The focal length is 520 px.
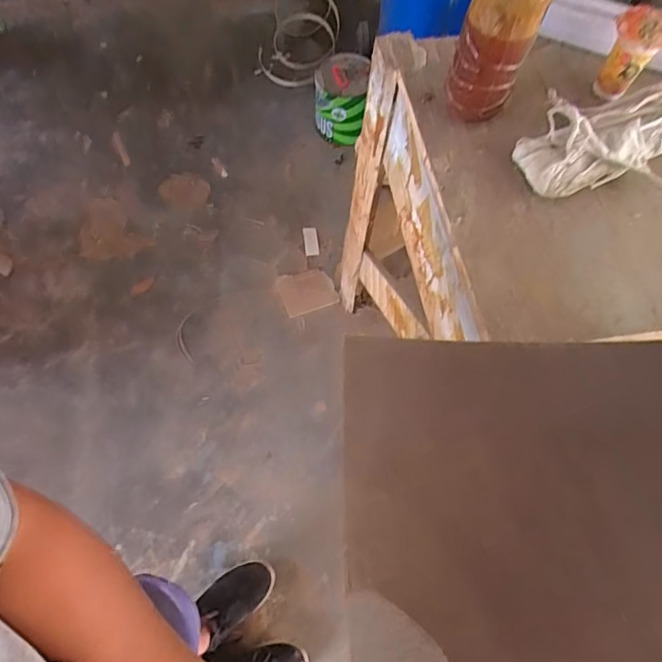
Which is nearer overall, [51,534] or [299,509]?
[51,534]

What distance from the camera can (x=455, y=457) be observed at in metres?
0.470

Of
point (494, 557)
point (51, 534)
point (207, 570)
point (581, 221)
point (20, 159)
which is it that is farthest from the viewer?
point (20, 159)

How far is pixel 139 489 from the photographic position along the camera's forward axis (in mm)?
1251

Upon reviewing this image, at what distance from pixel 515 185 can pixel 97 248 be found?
1.394 meters

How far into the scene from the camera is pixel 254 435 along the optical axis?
1357 mm

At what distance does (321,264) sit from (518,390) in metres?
1.152

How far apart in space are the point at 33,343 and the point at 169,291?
0.388 metres

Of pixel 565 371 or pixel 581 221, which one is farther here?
pixel 581 221

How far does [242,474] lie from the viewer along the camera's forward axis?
4.261 feet

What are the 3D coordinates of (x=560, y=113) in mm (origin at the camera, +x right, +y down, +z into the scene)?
(288, -274, 669)

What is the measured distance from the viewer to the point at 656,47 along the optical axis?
2.206 ft

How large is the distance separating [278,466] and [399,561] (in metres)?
0.912

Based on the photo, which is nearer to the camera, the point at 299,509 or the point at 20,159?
the point at 299,509

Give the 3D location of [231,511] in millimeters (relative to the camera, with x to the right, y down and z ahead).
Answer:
(-244, 439, 1254)

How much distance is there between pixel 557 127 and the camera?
677mm

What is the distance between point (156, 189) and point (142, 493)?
1.020 metres

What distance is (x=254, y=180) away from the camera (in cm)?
174.9

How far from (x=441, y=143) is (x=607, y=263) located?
26.4 cm

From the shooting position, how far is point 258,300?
154.0 cm

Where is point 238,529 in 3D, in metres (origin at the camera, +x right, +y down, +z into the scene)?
(-0.225, 0.478, 1.241)

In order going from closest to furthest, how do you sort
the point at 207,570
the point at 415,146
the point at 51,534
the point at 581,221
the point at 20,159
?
the point at 51,534, the point at 581,221, the point at 415,146, the point at 207,570, the point at 20,159

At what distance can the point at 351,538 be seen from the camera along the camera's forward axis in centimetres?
42.6
